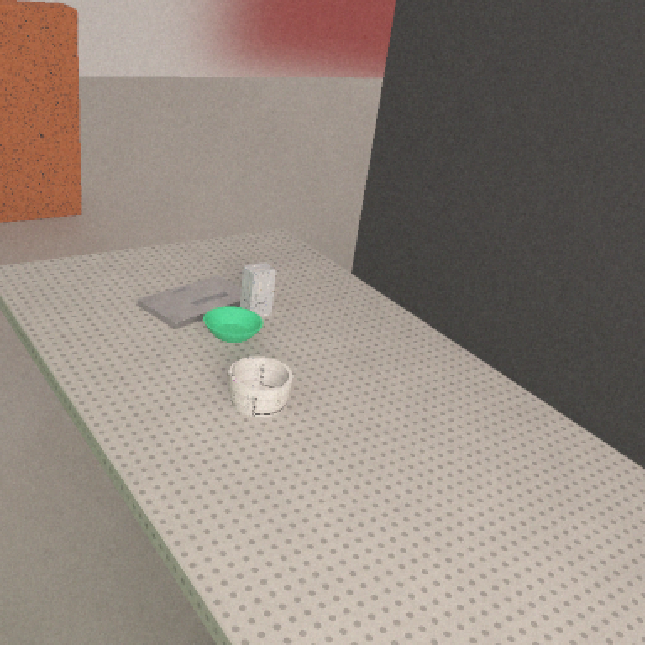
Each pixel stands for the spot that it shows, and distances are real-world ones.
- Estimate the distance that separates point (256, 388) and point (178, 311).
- 26.5 cm
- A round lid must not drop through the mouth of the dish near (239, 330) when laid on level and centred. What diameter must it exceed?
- 7.9 cm
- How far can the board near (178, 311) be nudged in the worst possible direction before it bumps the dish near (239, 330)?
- 1.7 cm
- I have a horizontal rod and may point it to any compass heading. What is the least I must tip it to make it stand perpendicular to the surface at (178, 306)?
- 90 deg
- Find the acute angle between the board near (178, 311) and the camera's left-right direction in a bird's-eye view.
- 48 deg
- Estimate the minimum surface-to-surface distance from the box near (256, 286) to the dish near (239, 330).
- 1.0 cm
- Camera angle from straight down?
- 62 deg
